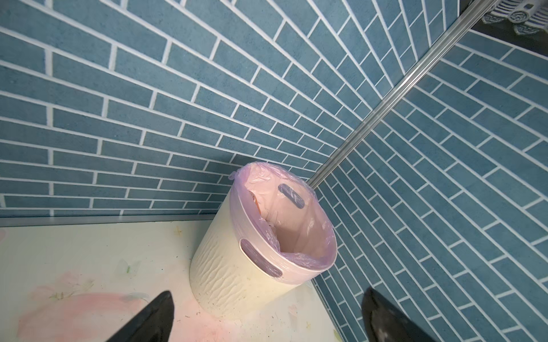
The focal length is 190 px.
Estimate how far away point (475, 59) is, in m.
0.513
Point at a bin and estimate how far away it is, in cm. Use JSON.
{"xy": [269, 242], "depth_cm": 30.2}
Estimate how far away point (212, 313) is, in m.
0.461
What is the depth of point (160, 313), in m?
0.081
